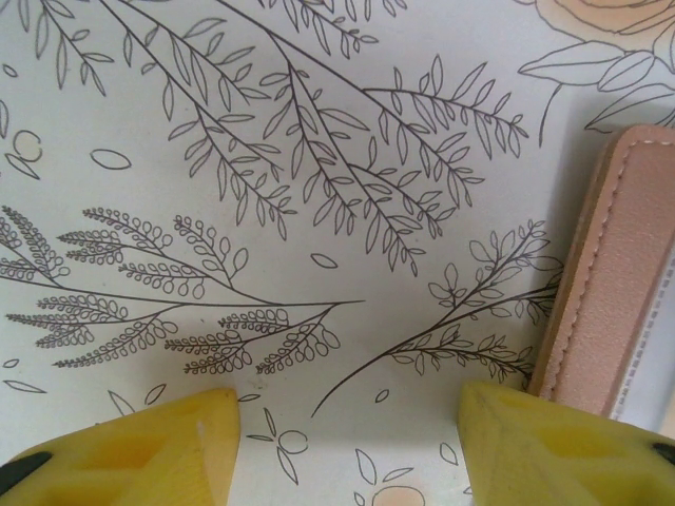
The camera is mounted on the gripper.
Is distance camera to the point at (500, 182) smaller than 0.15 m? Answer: yes
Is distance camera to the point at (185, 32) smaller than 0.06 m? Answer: no
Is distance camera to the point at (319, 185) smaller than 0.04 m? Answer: no
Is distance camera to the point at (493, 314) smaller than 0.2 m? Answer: yes
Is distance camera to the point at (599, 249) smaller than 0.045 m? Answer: no
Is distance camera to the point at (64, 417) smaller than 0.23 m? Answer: yes
